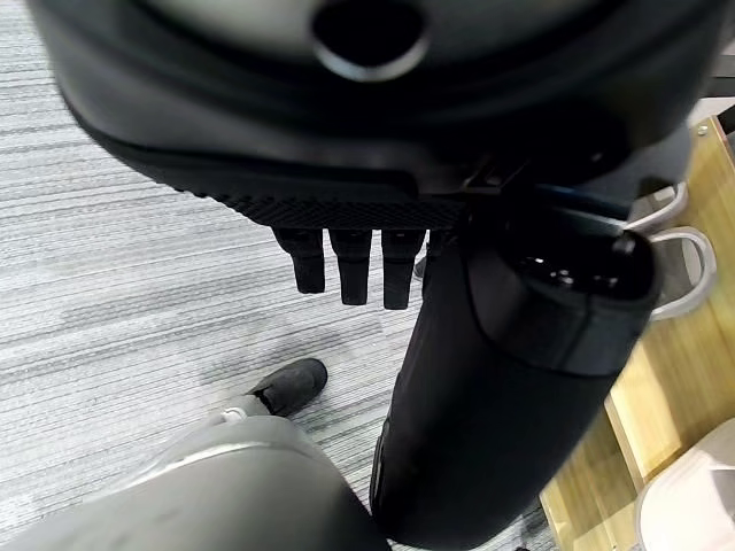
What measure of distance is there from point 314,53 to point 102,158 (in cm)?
62.4

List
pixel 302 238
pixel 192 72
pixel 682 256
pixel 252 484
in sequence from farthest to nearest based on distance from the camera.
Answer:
pixel 682 256, pixel 302 238, pixel 252 484, pixel 192 72

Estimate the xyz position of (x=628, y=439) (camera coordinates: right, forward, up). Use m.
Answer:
(0.242, 0.347, -0.149)

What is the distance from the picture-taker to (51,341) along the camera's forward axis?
1.472ft

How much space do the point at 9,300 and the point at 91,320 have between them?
3.84 inches

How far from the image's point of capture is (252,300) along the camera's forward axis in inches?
20.58

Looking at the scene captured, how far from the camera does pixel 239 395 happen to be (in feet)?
1.62

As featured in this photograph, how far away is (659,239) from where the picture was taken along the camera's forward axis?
1.196 feet

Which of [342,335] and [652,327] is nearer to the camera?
[652,327]

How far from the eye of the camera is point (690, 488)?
320 millimetres

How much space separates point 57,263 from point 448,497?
1.967 ft

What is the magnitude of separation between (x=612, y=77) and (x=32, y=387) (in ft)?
2.08

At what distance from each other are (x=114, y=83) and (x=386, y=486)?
0.307 feet

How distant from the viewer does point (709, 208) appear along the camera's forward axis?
16.00 inches

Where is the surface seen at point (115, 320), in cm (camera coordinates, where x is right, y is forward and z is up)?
(-36.5, 47.1, -4.3)

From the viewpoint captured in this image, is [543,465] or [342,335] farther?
[342,335]

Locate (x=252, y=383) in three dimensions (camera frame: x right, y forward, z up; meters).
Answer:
(-0.192, 0.503, -0.138)

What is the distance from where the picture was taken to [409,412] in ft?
0.24

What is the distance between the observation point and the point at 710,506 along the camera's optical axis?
0.32 m

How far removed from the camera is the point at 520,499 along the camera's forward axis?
0.07 meters

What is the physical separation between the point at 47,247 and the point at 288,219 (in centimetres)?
57.4

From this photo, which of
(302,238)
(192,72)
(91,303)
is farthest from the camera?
(91,303)

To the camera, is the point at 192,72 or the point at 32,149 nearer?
the point at 192,72
